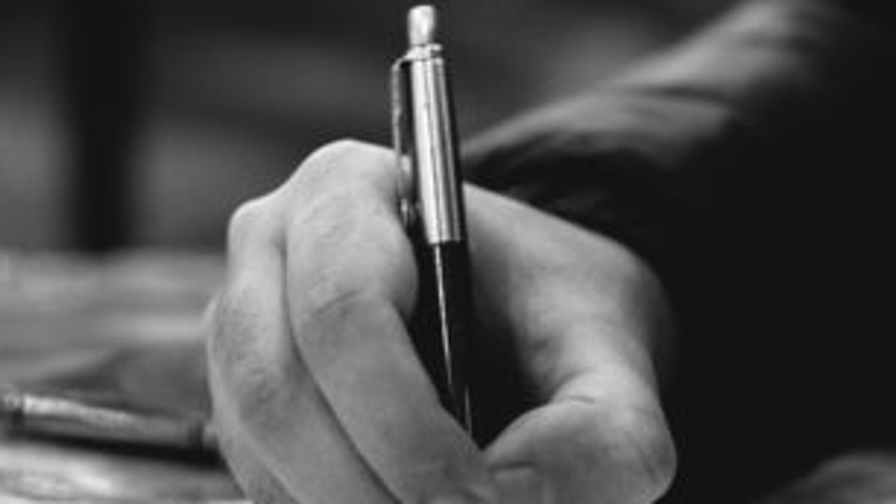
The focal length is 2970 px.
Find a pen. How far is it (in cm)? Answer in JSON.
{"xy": [434, 209], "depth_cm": 80.6}
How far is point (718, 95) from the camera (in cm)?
100.9
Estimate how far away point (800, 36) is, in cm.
107.3
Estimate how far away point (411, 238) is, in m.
0.815
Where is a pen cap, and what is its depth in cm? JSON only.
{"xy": [431, 130], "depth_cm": 81.2}
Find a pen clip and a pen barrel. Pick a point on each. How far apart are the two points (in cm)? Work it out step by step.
Pen clip: at (405, 145), depth ≈ 82.8 cm
Pen barrel: at (446, 323), depth ≈ 79.3 cm
Gap across the image ≈ 5.1 cm
Depth gap = 82.8 - 79.3 = 3.5 cm
Distance = sqrt(gap across the image^2 + depth gap^2) = sqrt(5.1^2 + 3.5^2) = 6.2 cm
